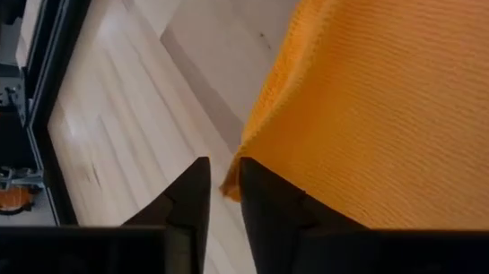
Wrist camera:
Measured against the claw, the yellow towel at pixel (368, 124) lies right.
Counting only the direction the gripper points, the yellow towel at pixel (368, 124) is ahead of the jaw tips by 0.3 in.
